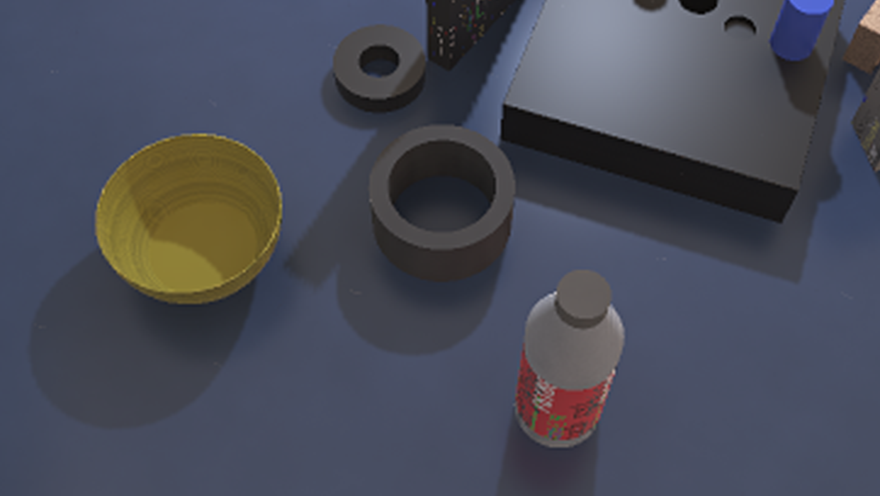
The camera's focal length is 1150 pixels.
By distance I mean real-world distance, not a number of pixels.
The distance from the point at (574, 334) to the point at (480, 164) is 223 mm.
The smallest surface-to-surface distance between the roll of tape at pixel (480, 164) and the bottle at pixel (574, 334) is 85 mm.
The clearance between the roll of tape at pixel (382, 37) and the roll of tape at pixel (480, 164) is 53 mm.
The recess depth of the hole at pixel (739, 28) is 6 mm.
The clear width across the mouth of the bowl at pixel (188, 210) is 123 mm.
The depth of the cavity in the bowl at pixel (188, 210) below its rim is 53 mm.
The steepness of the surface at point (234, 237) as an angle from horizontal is 0 deg.
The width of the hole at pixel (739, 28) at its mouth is 24 mm.
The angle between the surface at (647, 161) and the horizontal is 90 deg.
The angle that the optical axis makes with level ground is 61 deg.
